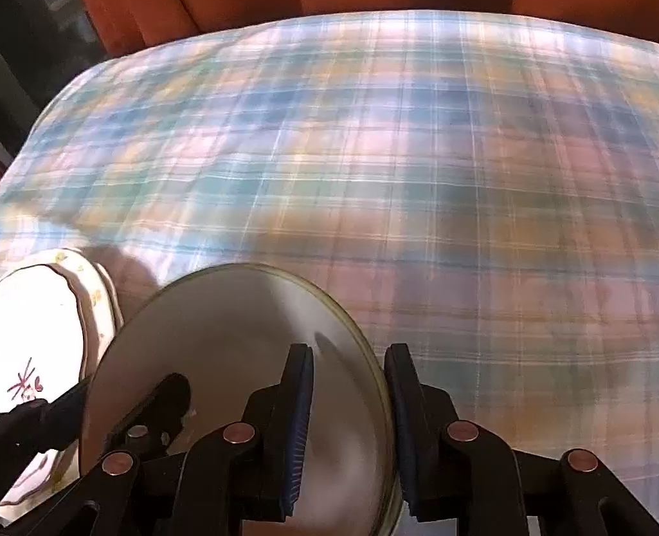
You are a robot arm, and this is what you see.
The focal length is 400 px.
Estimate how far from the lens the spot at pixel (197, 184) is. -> about 30.8 cm
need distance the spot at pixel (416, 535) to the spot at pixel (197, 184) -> about 29.1 cm
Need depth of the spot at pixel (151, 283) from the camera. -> about 26.6 cm
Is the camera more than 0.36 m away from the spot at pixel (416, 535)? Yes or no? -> no
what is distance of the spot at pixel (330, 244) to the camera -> about 25.7 cm
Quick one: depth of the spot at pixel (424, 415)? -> about 8.3 cm
